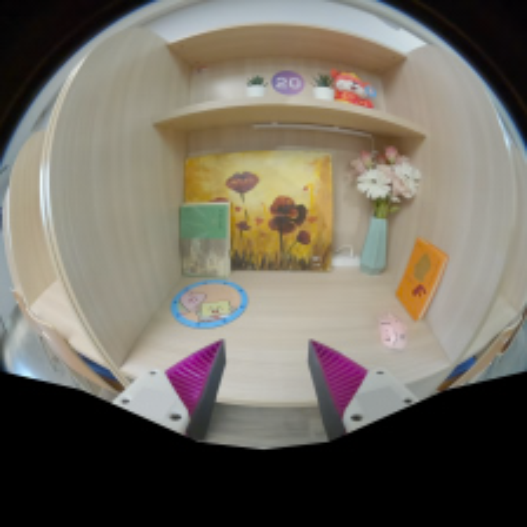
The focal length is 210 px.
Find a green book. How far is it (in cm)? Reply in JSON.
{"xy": [203, 227], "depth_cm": 63.0}
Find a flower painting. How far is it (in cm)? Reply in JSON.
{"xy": [281, 201], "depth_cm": 63.0}
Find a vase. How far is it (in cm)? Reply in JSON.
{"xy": [375, 250], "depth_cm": 59.6}
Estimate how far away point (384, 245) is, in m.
0.592
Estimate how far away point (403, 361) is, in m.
0.321
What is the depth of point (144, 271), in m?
0.456
